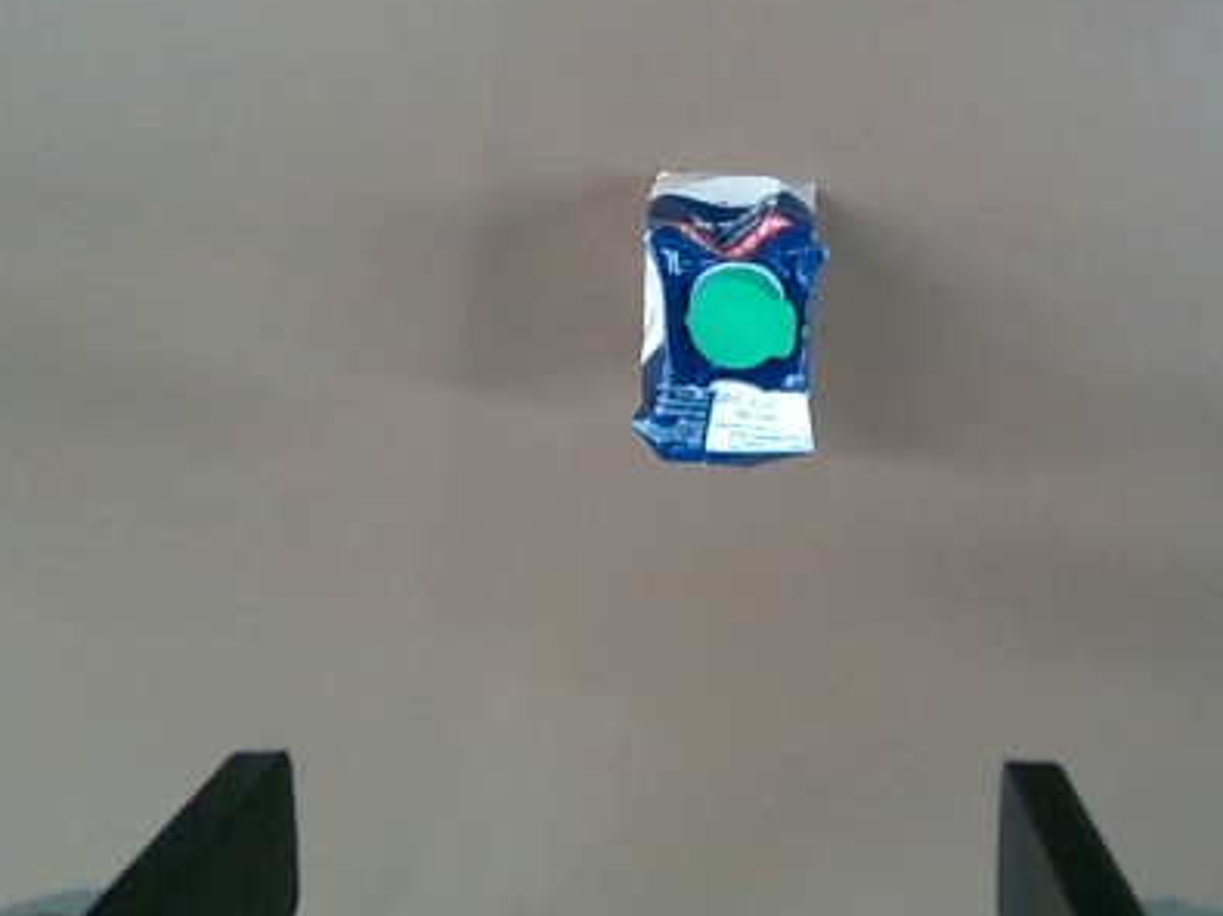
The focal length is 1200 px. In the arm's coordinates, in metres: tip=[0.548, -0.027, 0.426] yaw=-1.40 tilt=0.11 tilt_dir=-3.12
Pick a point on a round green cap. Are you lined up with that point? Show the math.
Round green cap: at (741, 320)
Spot straight below the gripper: (709, 374)
Offset right in the picture ≈ 0.011 m
Offset up in the picture ≈ 0.018 m
Picture right, in the arm's axes = (cos(yaw), sin(yaw)) = (cos(-1.40), sin(-1.40)) = (0.170, -0.985)
Picture up, in the arm's axes = (-sin(yaw), cos(yaw)) = (0.985, 0.170)
Move = offset right · picture right + offset up · picture up = 0.011 · (0.170, -0.985) + 0.018 · (0.985, 0.170) = (0.020, -0.008) m
Target = tip + move = (0.548, -0.027) + (0.020, -0.008) = (0.568, -0.035) m
Distance to move = √(0.020² + (-0.008)²) = 0.022 m
Lined up (within 0.02 m)? 0.022 ≥ 0.02, so no
